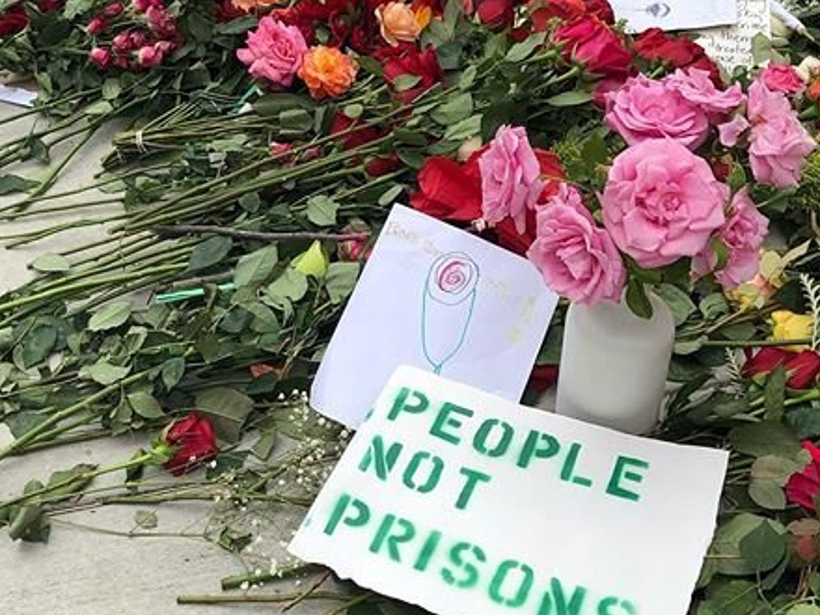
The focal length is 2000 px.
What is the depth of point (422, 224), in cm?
196.7
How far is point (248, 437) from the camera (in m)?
1.905
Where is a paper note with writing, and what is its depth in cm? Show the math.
Pixel: (517, 520)
Endpoints: (327, 479), (703, 558)
Size in pixels = √((703 − 327)² + (558 − 479)²) = 384 px
Physical size ≈ 33.4 cm
Distance from the camera = focal length × physical size ÷ size in pixels = 2000 × 33.4 ÷ 384 = 174.0 cm
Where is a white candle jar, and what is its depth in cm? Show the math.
Pixel: (615, 366)
Endpoints: (602, 425), (627, 306)
Size in pixels = √((627 − 602)² + (425 − 306)²) = 122 px
Physical size ≈ 10.7 cm
Distance from the camera = focal length × physical size ÷ size in pixels = 2000 × 10.7 ÷ 122 = 175.4 cm
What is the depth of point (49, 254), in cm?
214.3
